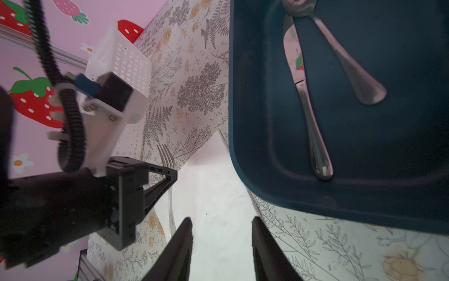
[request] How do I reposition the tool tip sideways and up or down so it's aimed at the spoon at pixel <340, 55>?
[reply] 118 millimetres right and 85 millimetres up
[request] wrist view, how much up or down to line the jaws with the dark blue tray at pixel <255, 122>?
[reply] 22 millimetres up
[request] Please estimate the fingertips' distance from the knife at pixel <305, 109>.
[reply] 138 millimetres
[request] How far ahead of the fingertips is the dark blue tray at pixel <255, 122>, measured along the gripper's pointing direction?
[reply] 102 millimetres
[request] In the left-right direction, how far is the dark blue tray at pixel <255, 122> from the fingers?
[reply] 39 millimetres right
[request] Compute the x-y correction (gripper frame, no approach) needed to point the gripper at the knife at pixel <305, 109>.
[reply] 90 millimetres right and 37 millimetres up
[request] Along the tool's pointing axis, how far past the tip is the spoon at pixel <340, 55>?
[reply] 108 millimetres
